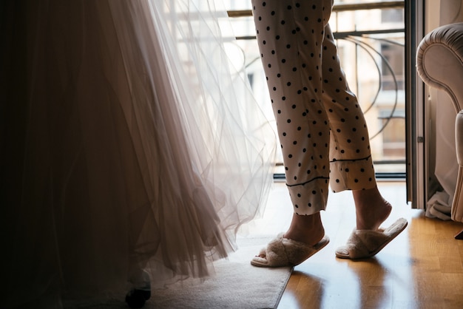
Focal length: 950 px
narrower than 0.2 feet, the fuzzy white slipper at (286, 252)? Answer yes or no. no
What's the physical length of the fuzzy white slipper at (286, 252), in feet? 0.8 feet
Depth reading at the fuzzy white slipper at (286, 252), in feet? 9.3 feet
